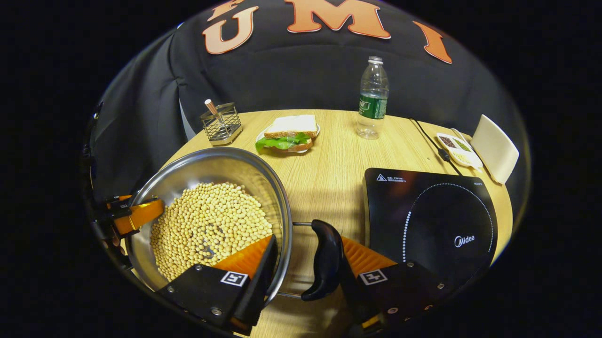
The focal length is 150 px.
Input: how far away is the spot at pixel (343, 177) from the camera in this shot
A: 17.2 inches
B: 9.7 inches
Output: B
Input: how far away is the pot at (207, 188) from the camera in this shot
A: 12.6 inches
B: 8.0 inches
Output: B
Input: how far away is the spot at pixel (300, 80) from the camera in this shot
A: 10.1 inches
B: 17.7 inches
Output: B
Input: how far away is the wooden table at (338, 155) from the camera in this shot
A: 18.6 inches
B: 30.1 inches
C: 48.6 inches
D: 11.5 inches
Output: D
Input: how far away is the spot at pixel (351, 113) from the camera in this shot
A: 18.2 inches
B: 29.3 inches
C: 47.2 inches
Output: A
Input: how far away is the spot at pixel (313, 104) from the camera in this shot
A: 13.9 inches
B: 20.9 inches
Output: B
Input: Is the spot at pixel (292, 130) nearer to the point the photo was taken from than the spot at pixel (264, 234)?
A: No
B: Yes
Output: A
